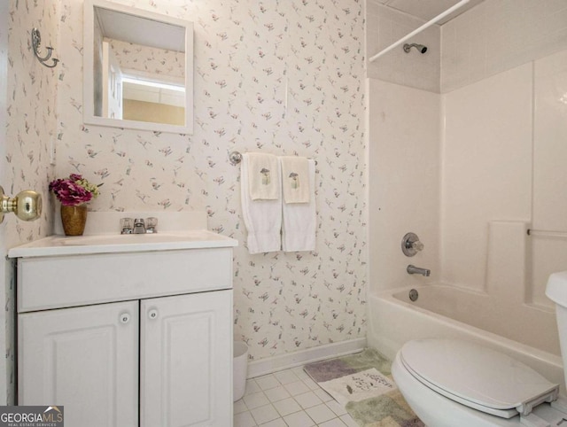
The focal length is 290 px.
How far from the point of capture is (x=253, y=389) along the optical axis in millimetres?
1548

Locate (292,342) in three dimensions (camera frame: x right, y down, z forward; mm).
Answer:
(56, 773, 1769)

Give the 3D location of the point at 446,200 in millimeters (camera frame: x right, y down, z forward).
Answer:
(1233, -97, 2225)

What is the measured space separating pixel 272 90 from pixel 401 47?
1.09 meters

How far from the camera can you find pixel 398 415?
4.31 feet

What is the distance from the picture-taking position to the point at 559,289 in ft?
2.39

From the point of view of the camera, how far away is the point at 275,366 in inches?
67.4

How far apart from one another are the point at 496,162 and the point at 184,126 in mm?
1932

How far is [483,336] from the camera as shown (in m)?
1.28

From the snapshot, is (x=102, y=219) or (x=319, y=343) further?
(x=319, y=343)

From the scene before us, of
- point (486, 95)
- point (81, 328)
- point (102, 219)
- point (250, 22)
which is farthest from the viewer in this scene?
point (486, 95)

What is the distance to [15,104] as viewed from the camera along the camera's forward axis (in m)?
0.89

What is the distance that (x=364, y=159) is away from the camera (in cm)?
198

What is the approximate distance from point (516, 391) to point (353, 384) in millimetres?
877

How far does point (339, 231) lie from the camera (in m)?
1.91

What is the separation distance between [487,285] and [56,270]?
2283mm

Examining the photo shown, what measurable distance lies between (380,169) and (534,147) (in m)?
0.86

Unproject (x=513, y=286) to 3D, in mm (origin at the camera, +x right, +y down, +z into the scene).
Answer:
(1389, 442, 1782)

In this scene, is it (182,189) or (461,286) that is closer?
(182,189)

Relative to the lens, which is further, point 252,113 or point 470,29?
point 470,29

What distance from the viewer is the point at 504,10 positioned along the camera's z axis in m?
1.89

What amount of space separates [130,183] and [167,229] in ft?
0.91

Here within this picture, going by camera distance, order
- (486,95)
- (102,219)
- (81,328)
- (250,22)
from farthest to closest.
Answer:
(486,95), (250,22), (102,219), (81,328)
